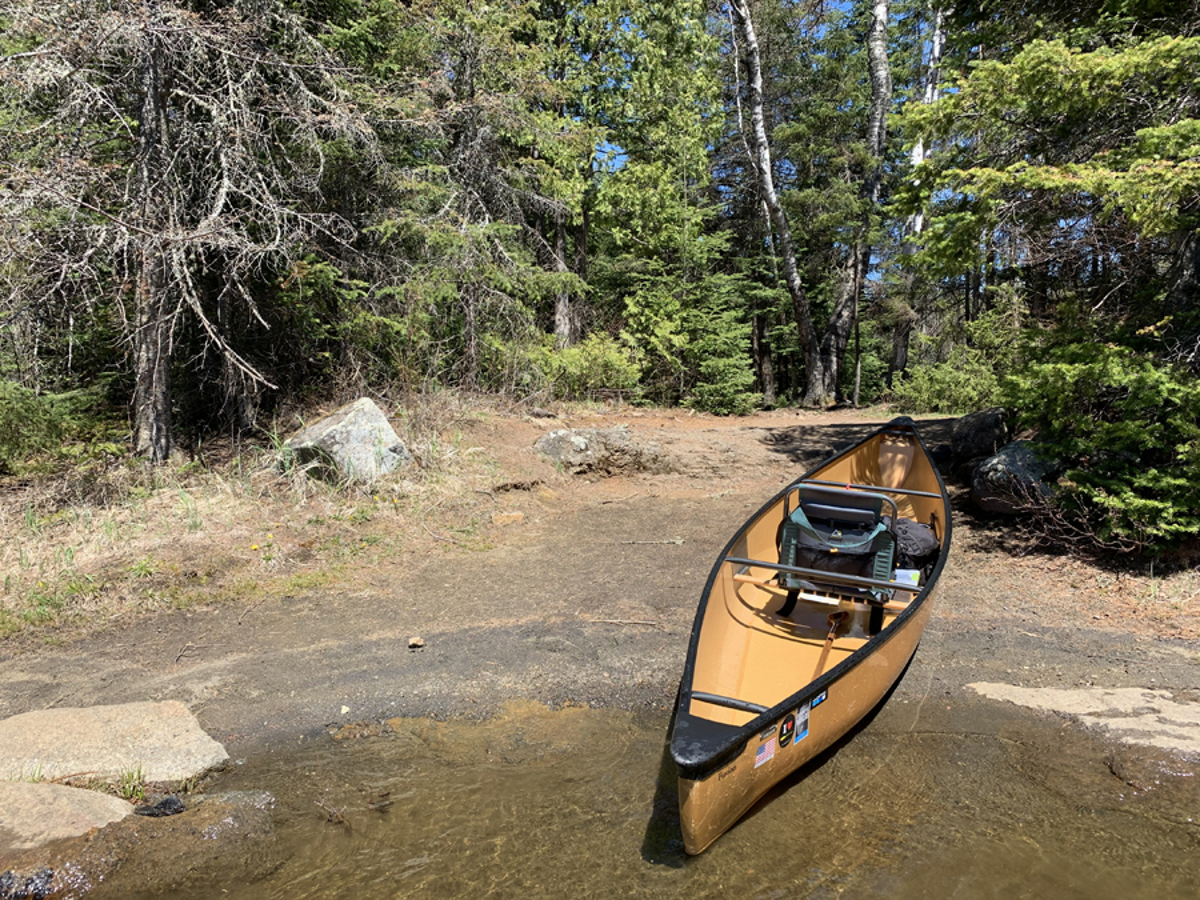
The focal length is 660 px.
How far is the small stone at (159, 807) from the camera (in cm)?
386.5
